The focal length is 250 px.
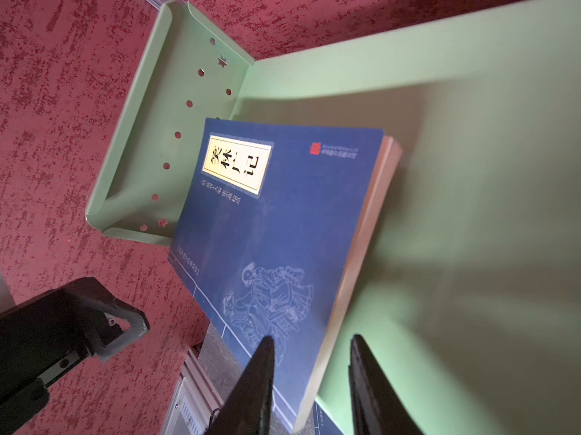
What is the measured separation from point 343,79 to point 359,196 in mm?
100

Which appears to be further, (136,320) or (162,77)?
(162,77)

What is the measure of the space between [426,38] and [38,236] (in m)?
0.65

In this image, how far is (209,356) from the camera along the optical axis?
0.66 metres

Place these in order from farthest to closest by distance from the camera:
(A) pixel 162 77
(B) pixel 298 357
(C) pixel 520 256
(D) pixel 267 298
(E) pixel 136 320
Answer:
1. (A) pixel 162 77
2. (E) pixel 136 320
3. (D) pixel 267 298
4. (B) pixel 298 357
5. (C) pixel 520 256

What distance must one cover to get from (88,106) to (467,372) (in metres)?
0.65

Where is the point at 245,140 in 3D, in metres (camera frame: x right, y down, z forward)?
(-0.032, -0.053, 0.183)

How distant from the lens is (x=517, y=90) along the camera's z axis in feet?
0.31

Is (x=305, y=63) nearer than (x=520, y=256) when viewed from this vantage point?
No

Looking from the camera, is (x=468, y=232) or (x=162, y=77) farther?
(x=162, y=77)

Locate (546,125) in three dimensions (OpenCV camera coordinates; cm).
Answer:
(9.7, -3.3, 8.6)

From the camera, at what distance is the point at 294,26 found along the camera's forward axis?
18.17 inches

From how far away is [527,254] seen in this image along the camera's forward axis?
83 mm

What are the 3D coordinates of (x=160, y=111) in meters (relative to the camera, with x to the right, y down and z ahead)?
(-0.116, -0.089, 0.229)

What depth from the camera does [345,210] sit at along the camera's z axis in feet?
0.36

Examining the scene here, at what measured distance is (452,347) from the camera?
0.09m

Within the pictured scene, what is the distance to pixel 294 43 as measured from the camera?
50.8cm

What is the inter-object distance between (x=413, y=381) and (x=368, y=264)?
5.0 centimetres

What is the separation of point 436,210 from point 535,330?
0.168 feet

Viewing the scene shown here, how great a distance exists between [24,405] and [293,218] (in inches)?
8.86

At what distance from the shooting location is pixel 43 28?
431 millimetres

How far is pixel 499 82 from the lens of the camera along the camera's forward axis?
3.90 inches

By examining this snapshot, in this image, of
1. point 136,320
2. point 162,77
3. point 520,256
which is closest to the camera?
point 520,256
